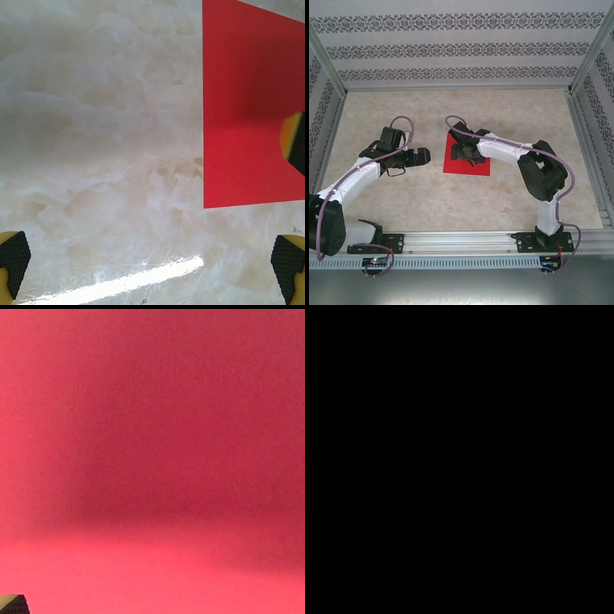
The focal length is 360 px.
### How far away from the viewer does pixel (0, 311) sit in cm? A rough figure will do. Digits only.
13

### How far does the camera sit from the red sheet at (201, 435) in cm? A rough figure will do. Digits only.
12

### What depth would a depth sensor at the camera report for pixel (30, 337) in cm? A rough figure will do. Digits only.
13

### How far from the camera would you say pixel (159, 566) is in cm? A rough figure will do. Digits only.
12

### How much is the distance from pixel (121, 573) to the red sheet at (201, 435) in cm? A rough figure will do. Digits only.
6

### Find the distance between pixel (121, 573) and the camera. Measure in cm. A rough figure will do. Digits only.
13

### Distance, pixel (30, 337) to pixel (136, 459) in cm? A rough figure will do. Digits only.
6

